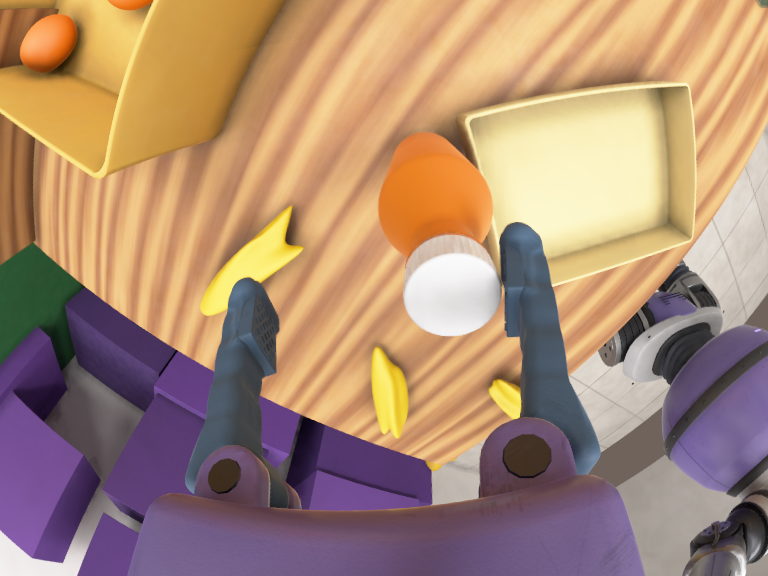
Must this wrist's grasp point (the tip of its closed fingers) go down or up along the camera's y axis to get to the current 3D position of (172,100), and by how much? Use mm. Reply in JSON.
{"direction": "up", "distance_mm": 148}

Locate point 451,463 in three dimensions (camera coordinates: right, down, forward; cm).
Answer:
(52.7, 137.0, 222.5)

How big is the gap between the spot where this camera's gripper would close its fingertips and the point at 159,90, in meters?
0.22

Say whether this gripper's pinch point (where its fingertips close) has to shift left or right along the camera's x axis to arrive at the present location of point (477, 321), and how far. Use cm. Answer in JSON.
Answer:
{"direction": "right", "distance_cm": 3.5}

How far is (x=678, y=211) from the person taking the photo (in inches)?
11.39

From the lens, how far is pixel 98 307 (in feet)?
3.53

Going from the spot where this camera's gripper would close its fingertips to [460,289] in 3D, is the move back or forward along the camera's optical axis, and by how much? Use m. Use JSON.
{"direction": "back", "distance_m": 0.031}

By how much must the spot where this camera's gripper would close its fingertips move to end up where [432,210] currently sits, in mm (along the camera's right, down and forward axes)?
(23, -30, 3)

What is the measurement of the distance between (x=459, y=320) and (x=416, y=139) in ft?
0.63

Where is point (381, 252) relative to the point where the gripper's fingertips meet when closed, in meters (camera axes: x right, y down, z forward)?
(-0.001, -0.038, 0.251)

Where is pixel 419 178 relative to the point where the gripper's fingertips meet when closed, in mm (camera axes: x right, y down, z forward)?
(19, -50, 20)

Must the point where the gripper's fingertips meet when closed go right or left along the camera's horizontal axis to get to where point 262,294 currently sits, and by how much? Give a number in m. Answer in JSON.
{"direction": "left", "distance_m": 0.050}

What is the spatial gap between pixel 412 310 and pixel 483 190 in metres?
0.09

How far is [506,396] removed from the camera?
1.570ft

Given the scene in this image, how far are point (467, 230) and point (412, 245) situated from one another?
0.03m

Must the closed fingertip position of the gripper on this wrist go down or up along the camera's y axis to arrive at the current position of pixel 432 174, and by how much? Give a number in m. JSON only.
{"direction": "up", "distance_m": 0.052}

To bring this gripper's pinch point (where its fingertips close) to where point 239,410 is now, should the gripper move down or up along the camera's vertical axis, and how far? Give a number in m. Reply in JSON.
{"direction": "down", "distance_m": 0.040}

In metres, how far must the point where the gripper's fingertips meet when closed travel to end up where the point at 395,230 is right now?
0.04

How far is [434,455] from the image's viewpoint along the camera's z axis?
630mm

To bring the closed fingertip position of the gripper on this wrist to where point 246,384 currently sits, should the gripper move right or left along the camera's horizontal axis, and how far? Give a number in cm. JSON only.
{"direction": "left", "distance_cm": 4.3}
